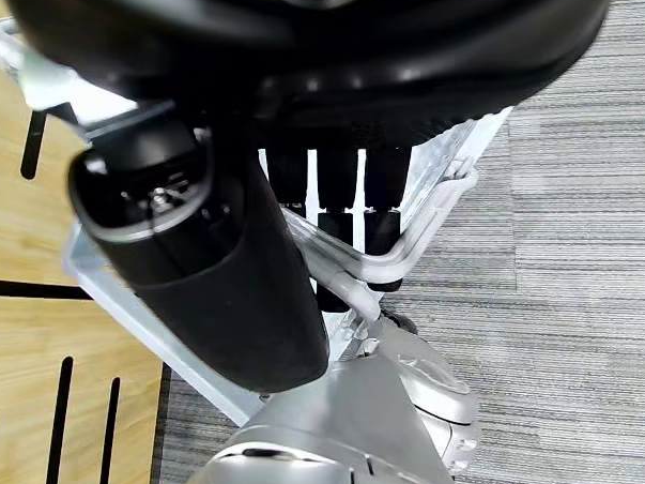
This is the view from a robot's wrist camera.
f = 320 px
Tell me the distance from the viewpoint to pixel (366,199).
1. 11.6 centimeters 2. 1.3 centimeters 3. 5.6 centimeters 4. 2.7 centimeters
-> 1.
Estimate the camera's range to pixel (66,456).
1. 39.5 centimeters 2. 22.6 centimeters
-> 1.
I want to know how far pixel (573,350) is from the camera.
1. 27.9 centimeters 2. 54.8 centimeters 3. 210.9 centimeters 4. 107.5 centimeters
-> 2.
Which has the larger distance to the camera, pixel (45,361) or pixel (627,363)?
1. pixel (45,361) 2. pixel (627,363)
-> 2.
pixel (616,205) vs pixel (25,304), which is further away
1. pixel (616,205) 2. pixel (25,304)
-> 1.
